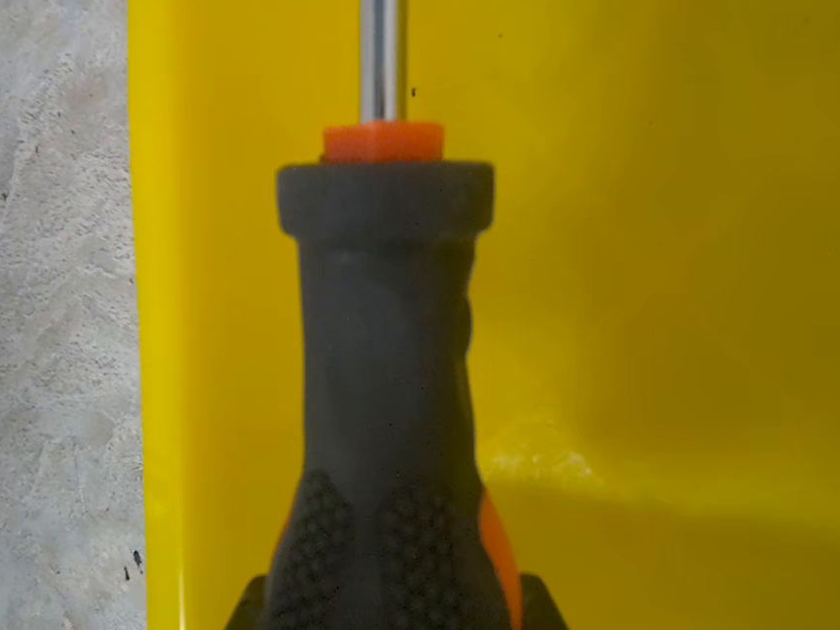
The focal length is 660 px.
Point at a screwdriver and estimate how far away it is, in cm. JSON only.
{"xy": [392, 587], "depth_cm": 6.4}
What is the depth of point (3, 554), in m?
0.27
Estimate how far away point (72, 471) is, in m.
0.24
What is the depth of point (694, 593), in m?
0.12
